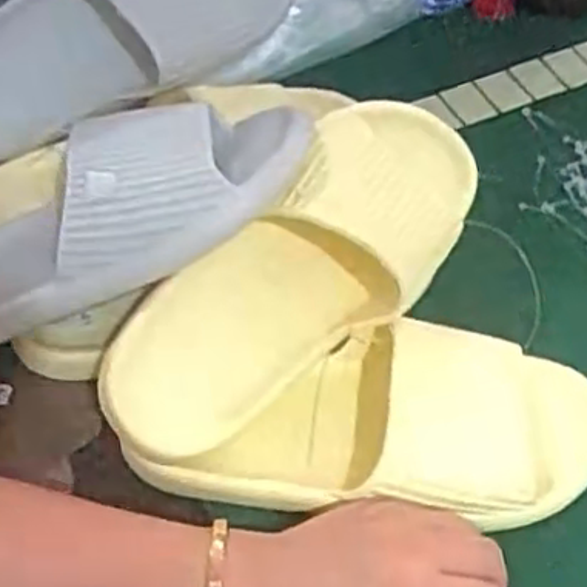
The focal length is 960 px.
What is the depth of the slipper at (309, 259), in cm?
52.5
